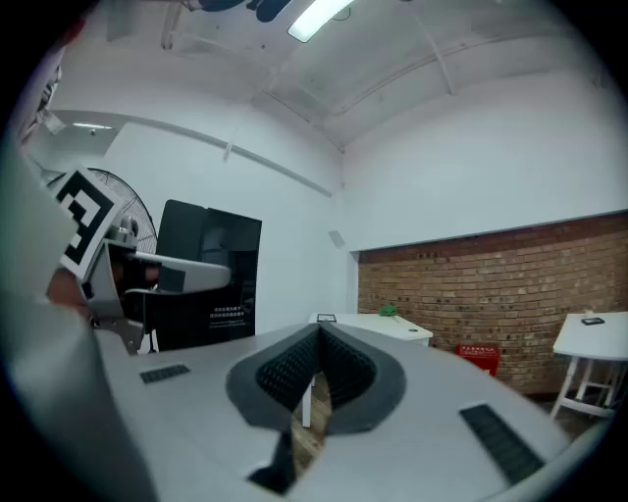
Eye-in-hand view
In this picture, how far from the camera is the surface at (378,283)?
The surface at (378,283) sits about 1531 millimetres away.
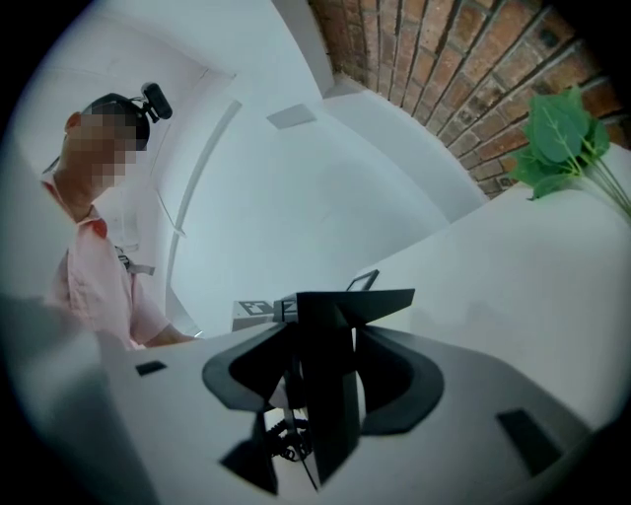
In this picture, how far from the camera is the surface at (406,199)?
The surface at (406,199) sits about 634 millimetres away.
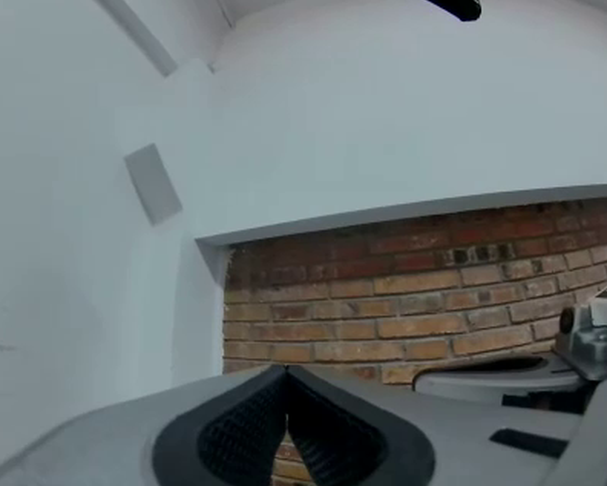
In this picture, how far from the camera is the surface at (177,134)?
The surface at (177,134) sits about 654 millimetres away.
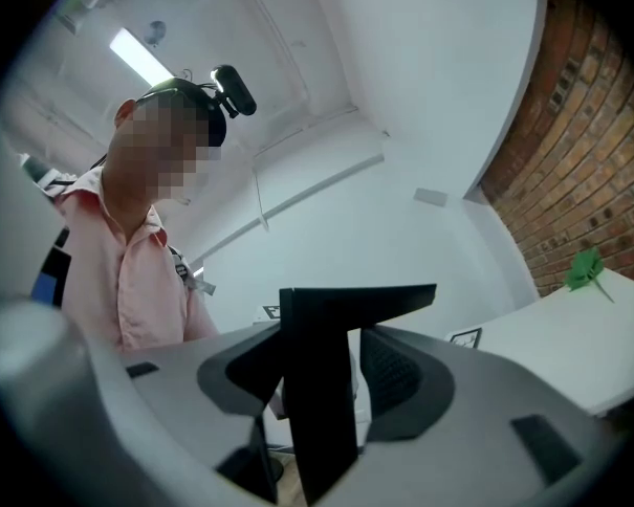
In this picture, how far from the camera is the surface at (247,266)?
The surface at (247,266) sits about 1400 millimetres away.
